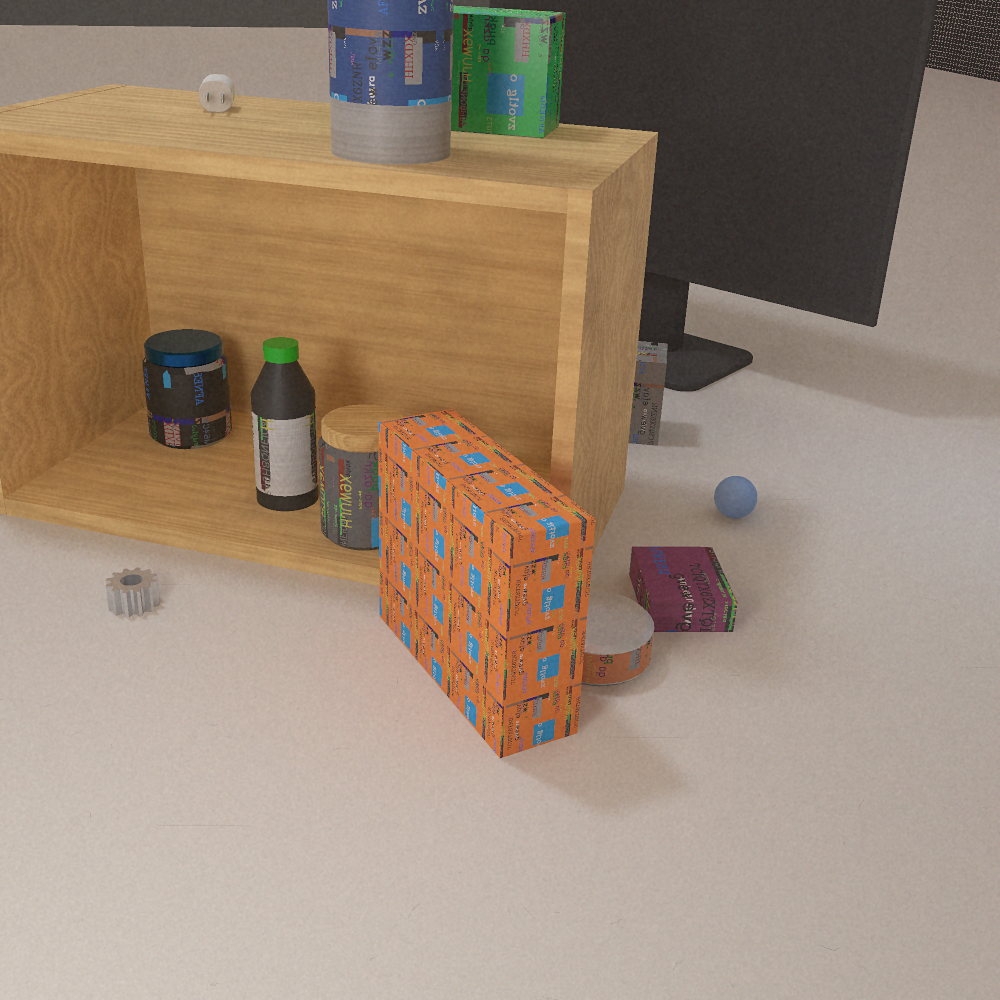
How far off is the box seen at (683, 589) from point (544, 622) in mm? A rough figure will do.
About 216 mm
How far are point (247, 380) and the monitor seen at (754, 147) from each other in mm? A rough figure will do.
About 614 mm
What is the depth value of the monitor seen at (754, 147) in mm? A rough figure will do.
About 1321 mm
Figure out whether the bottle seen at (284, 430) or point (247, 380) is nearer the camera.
The bottle seen at (284, 430)
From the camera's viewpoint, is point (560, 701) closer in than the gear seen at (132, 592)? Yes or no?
Yes
